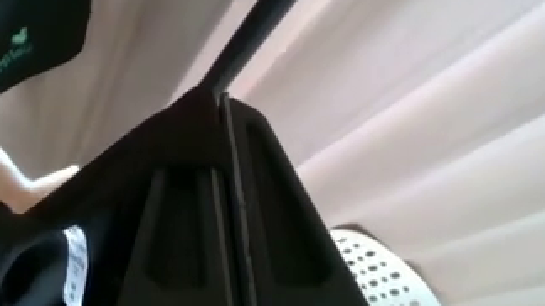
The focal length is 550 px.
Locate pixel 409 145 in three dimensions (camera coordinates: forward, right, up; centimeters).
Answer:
(86.0, 19.8, 1.2)

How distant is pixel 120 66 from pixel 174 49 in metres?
0.18

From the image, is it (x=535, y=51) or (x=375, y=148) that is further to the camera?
(x=375, y=148)

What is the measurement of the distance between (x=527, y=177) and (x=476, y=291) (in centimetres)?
47.0

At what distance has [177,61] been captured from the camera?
2.393 feet

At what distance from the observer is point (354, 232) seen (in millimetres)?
1188

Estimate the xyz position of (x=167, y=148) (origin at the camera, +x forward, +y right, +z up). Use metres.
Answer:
(0.108, -0.021, 0.001)

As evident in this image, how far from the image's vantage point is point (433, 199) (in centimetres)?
97.5

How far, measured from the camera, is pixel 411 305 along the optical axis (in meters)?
1.26

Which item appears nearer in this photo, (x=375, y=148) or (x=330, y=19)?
(x=330, y=19)

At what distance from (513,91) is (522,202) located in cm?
27.5

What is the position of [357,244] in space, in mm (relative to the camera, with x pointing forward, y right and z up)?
(1221, 175, -194)

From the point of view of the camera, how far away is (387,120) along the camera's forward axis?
78.2 cm

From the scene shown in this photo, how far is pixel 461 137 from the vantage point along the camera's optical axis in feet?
2.65

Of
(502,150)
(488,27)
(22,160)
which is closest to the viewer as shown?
(488,27)

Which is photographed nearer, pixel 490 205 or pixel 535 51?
pixel 535 51

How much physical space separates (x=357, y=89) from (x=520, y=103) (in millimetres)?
191

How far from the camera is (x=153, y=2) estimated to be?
0.72m

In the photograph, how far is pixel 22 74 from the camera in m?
0.68

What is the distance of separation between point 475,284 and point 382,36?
739mm

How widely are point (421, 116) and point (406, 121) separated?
0.02 meters

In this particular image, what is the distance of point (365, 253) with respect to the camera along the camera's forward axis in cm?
124.3

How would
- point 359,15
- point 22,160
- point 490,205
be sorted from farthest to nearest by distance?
1. point 22,160
2. point 490,205
3. point 359,15
